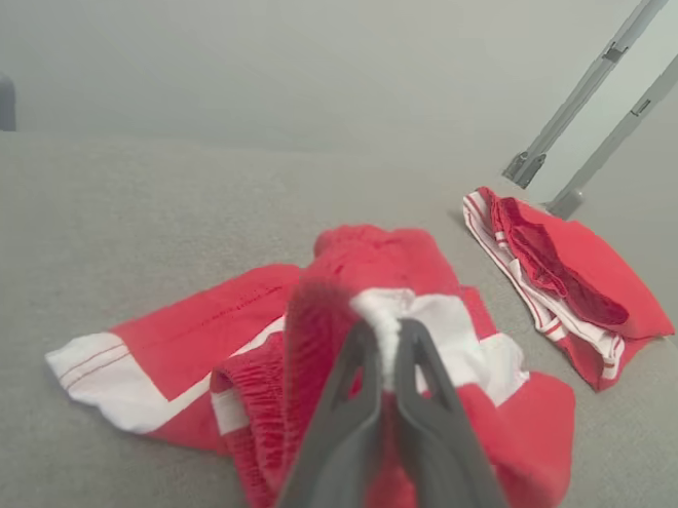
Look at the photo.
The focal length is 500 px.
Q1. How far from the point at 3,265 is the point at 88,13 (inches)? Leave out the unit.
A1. 16.5

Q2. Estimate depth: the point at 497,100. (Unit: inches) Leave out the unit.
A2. 37.2

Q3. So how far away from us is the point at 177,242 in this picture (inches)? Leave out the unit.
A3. 12.3

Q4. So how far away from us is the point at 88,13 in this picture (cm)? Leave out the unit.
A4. 57.6

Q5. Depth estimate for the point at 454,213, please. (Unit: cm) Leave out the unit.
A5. 48.5

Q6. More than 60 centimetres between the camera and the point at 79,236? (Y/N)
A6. N

